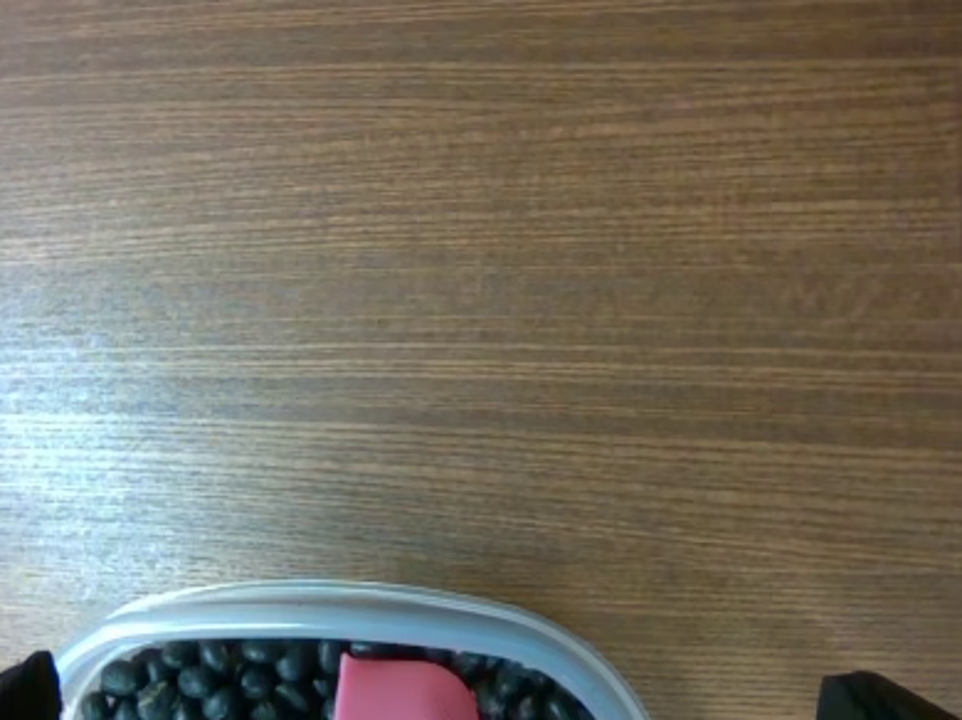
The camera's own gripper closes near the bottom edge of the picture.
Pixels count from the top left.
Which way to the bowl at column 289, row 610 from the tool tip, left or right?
left
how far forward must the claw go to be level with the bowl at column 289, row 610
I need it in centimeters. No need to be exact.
8
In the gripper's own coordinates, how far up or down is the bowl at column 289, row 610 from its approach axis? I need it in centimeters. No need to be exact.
5 down
